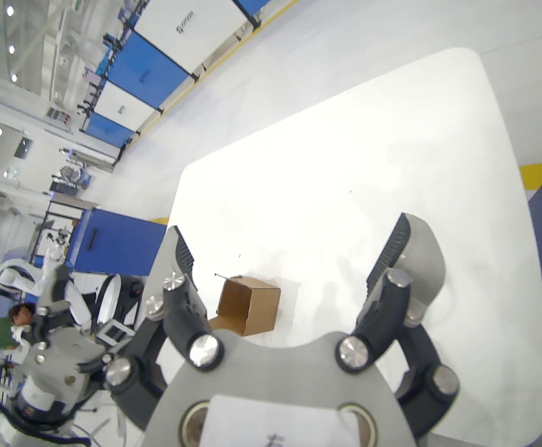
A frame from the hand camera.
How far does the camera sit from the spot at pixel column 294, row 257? Around 41.4 centimeters
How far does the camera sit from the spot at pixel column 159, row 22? Around 261.1 centimeters
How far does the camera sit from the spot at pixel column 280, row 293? Around 40.9 centimeters
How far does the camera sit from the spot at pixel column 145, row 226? Around 147.3 centimeters
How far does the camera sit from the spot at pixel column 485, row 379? Around 20.9 centimeters
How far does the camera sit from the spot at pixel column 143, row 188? Around 352.4 centimeters
